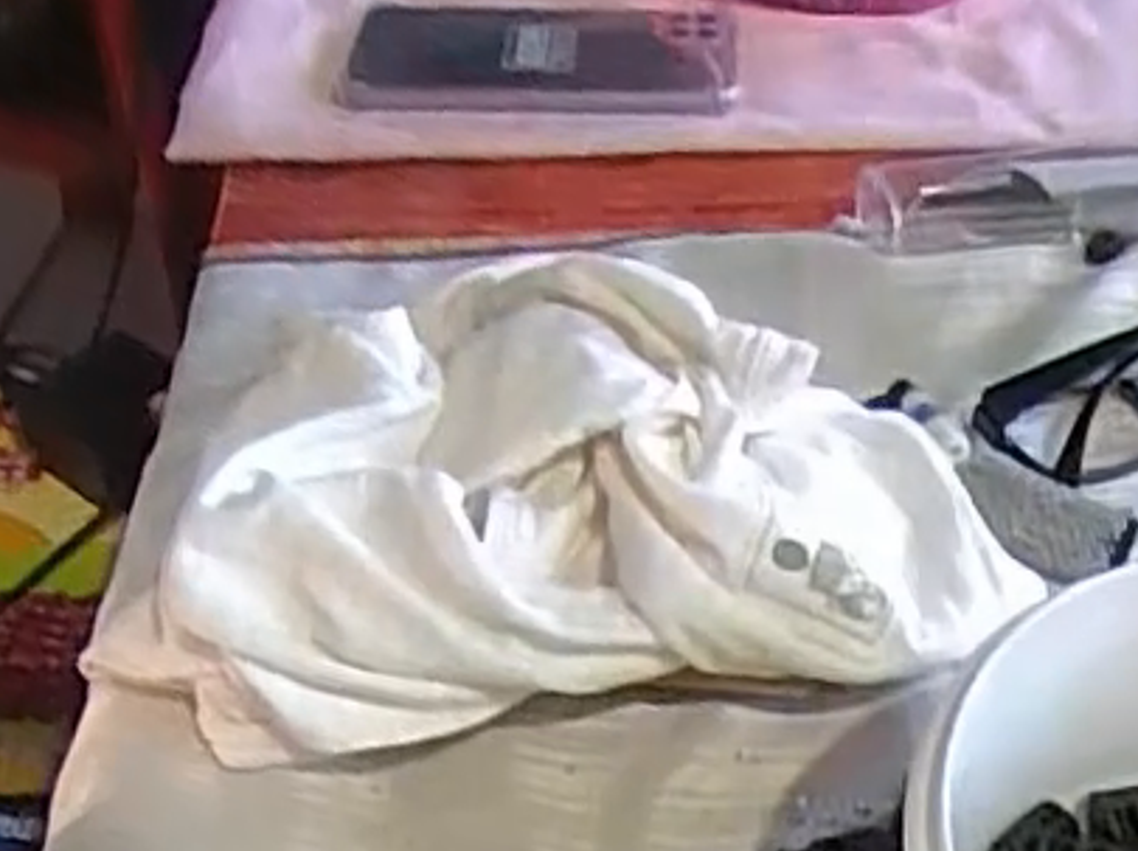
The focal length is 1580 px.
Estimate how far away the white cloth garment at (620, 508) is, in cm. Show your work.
Opposite edges: (82, 652), (989, 526)
True span ~ 25.5 cm
Apparent span = sqrt((989 - 82)**2 + (652 - 526)**2) = 916 px
Depth = focal length * true span / apparent span = 1580 * 25.5 / 916 = 44.0 cm
